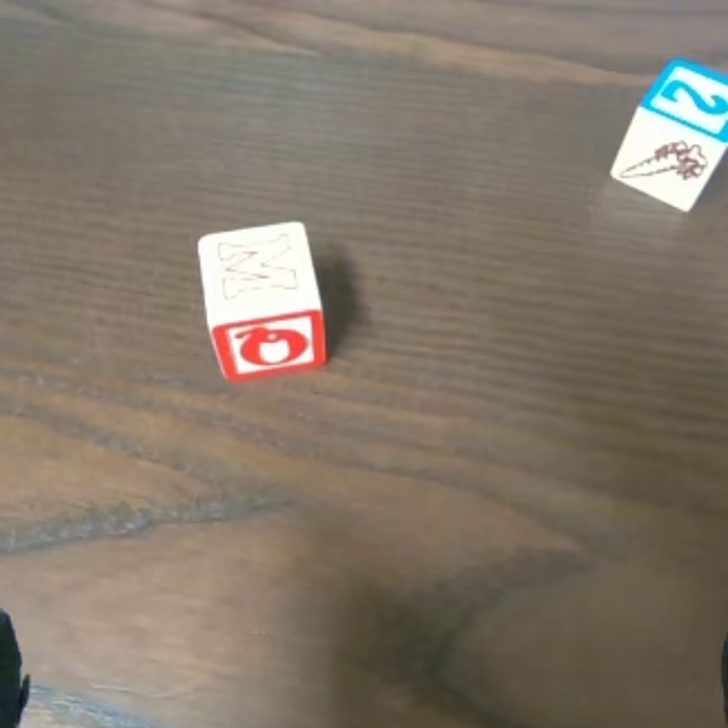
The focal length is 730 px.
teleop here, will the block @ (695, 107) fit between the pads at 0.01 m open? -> No
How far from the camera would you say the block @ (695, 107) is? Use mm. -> 222
